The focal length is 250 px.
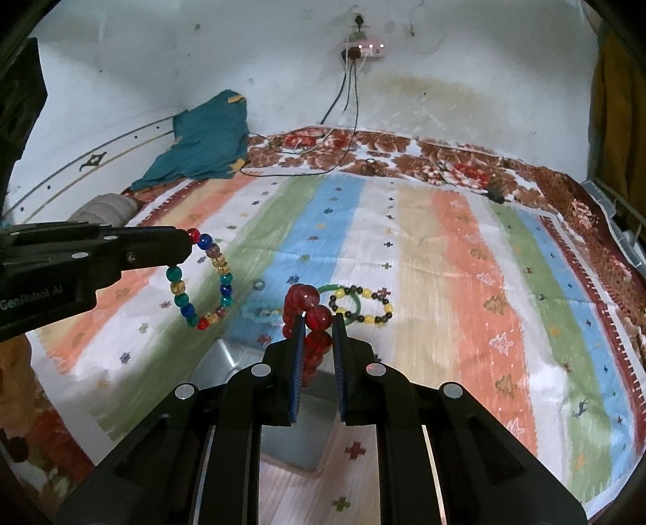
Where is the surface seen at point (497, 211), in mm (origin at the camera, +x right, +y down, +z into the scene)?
(504, -150, 576)

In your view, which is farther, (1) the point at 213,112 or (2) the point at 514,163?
(1) the point at 213,112

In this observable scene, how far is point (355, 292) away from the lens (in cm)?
36.6

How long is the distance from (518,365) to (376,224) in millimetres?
385

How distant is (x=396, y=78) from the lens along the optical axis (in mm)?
745

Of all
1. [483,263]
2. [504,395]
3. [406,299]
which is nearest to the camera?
[504,395]

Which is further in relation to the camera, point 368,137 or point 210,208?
point 368,137

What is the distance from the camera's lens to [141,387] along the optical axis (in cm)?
22.5

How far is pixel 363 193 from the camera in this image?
632mm

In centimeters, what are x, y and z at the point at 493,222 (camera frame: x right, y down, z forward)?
(44.6, -10.9, 53.1)

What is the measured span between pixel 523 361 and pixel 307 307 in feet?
1.11

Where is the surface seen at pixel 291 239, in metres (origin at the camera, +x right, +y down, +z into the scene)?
(-0.061, -0.048, 0.483)

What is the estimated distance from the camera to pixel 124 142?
0.74 m

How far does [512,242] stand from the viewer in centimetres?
46.7

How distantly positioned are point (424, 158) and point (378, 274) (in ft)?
2.07

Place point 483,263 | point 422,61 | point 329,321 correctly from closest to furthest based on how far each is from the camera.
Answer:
point 329,321 < point 483,263 < point 422,61

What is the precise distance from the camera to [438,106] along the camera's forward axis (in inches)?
30.09

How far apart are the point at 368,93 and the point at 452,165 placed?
1.442 feet

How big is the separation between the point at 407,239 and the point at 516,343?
0.932 ft

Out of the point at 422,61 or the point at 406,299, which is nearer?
the point at 406,299

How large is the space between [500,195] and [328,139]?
0.70 meters

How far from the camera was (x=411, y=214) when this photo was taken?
548mm

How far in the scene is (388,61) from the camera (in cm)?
70.3
